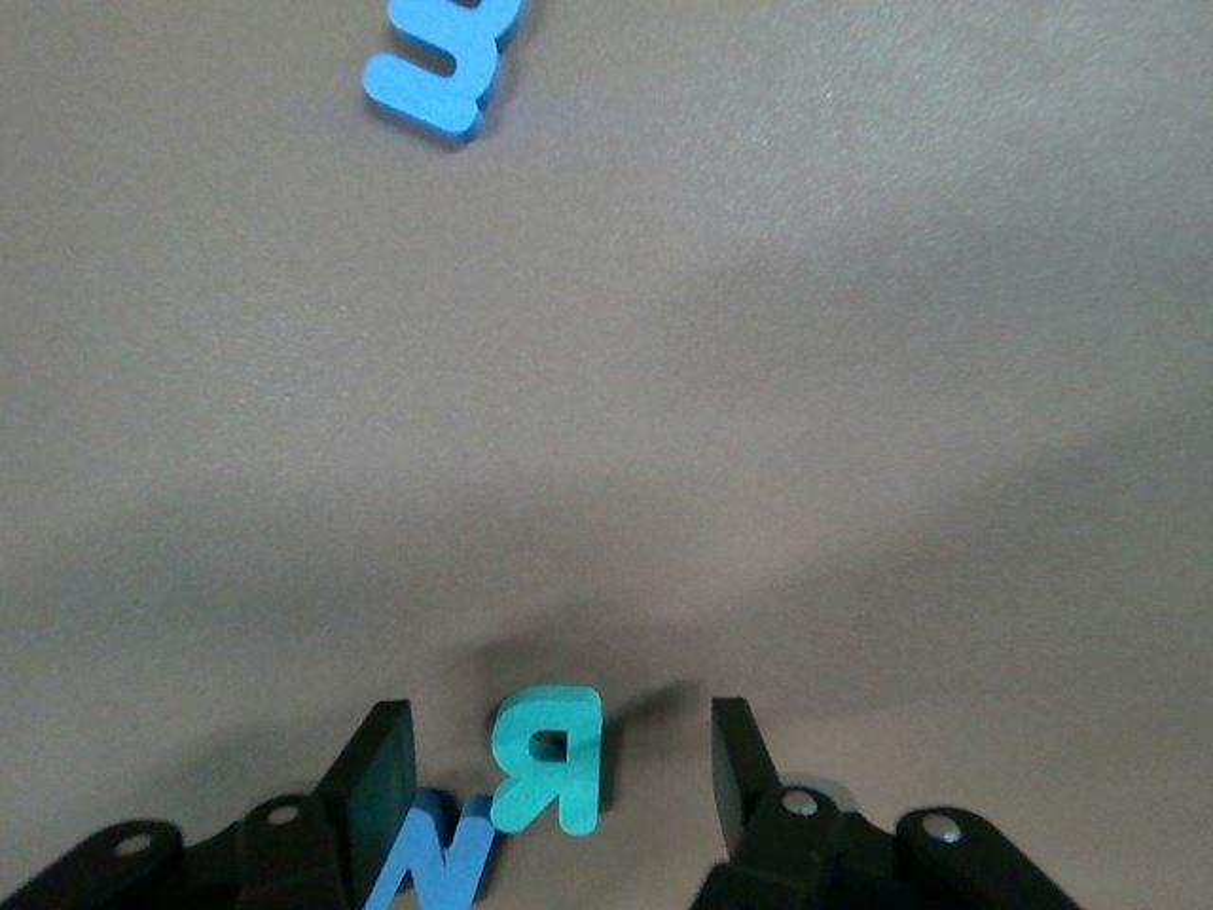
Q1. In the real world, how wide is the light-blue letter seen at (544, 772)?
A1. 2.4 centimetres.

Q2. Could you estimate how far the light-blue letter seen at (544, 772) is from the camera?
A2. 17.1 centimetres.

